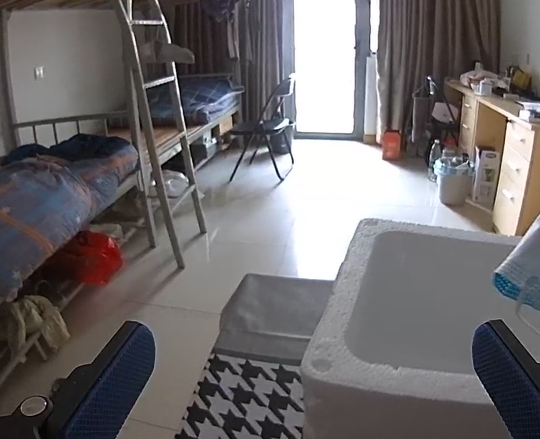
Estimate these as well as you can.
Estimate the real-world distance between the point at x=175, y=0 and the point at x=498, y=253. [meters] Reply in plain English.
Around 3.3 m.
How far does the camera sit from the point at x=378, y=69, in meters? Reply in plain English.
Roughly 3.3 m.
Give me the direct distance from the point at x=203, y=83 to the houndstooth cloth @ x=247, y=396. [meters] Reply in plain English.
About 3.4 m.
Depth comparison between the point at x=175, y=0 and the houndstooth cloth @ x=247, y=396: which is farther? Reply in plain English.
The more distant is the point at x=175, y=0.
Kindly provide the distance between the point at x=378, y=69 and the point at x=175, y=363. [meters] Reply in plain English.
They're about 3.1 m apart.
